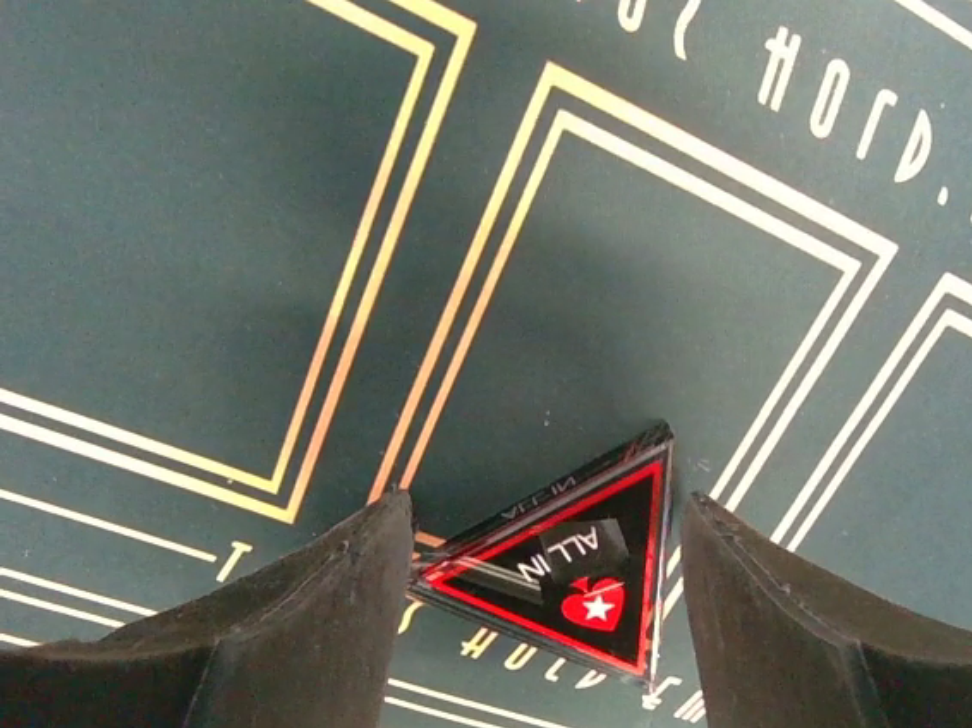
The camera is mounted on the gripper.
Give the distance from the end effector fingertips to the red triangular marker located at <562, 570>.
I estimate 16 millimetres.
